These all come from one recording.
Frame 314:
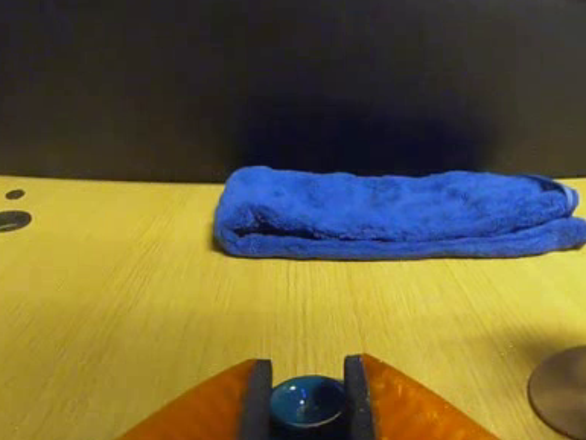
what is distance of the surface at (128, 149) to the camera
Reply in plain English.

It's 0.498 meters away.

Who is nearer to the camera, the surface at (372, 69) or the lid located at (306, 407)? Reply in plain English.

The lid located at (306, 407) is the nearer one.

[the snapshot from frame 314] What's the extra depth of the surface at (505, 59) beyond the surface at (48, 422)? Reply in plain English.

It's 0.222 meters deeper.

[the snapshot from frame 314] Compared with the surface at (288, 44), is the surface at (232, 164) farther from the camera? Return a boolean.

True

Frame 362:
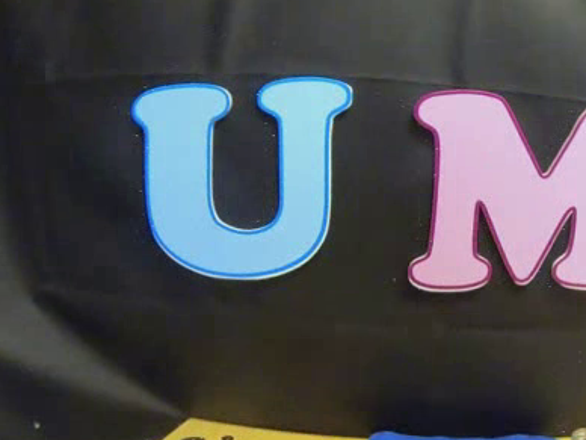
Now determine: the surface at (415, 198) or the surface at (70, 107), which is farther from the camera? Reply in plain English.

The surface at (70, 107) is deeper.

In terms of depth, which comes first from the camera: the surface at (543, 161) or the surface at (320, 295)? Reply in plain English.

Looks like the surface at (543, 161).

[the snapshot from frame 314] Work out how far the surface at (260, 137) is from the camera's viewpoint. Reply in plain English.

0.485 meters from the camera.

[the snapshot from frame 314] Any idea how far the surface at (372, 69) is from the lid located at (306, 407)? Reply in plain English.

It comes to 0.385 meters.

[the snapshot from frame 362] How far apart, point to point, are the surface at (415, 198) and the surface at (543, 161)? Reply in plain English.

0.187 meters or so.

